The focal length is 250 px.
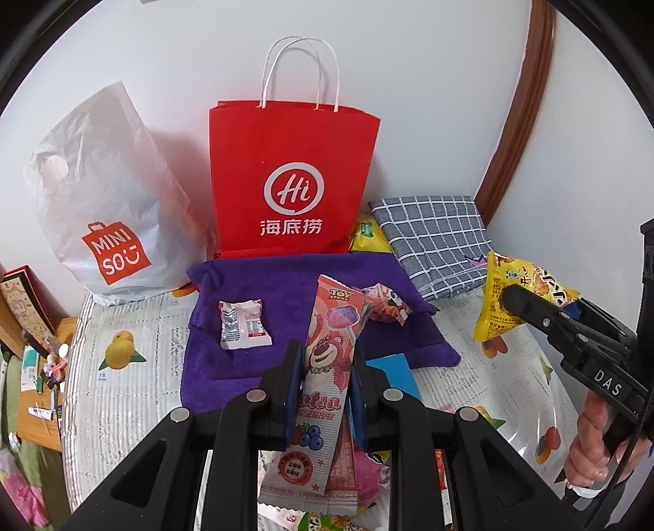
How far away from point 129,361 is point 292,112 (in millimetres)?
393

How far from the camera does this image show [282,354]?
0.32 meters

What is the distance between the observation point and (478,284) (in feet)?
1.59

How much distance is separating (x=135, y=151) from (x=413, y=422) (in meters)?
0.33

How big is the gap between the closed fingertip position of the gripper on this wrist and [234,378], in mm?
190

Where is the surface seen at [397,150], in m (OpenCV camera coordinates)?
(0.154, -0.274, 0.449)

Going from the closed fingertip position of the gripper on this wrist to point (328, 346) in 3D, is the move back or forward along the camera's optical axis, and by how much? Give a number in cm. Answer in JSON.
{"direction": "back", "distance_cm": 2.3}

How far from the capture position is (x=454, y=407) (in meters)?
0.30

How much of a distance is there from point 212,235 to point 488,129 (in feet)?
2.27

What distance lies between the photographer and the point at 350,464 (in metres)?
0.08

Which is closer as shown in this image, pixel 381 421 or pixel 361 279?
pixel 381 421

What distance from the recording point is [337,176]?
334 millimetres

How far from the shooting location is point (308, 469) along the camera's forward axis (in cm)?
7.3

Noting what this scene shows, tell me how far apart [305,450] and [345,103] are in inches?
18.33

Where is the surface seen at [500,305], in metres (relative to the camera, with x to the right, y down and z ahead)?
(0.121, 0.015, 0.139)

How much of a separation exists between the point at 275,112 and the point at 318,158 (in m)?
0.09

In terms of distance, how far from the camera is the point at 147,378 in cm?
25.8

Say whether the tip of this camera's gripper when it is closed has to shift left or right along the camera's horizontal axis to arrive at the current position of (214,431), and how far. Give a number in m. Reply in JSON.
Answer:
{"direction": "left", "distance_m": 0.032}

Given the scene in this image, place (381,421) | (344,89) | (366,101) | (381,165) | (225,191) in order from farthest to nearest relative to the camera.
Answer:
(381,165)
(366,101)
(344,89)
(225,191)
(381,421)

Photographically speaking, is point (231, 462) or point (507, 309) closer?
point (231, 462)

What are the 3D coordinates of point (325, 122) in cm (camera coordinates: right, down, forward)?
(0.5, -20.4, 27.0)

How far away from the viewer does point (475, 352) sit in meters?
0.37

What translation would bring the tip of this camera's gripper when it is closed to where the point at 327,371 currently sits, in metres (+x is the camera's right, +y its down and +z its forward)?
(0.003, 0.001, -0.032)

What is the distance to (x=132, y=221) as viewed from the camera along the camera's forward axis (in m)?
0.24

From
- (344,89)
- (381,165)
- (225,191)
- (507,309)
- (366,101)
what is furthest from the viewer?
(381,165)

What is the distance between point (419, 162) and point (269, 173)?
1.184 ft

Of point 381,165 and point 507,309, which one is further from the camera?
point 381,165
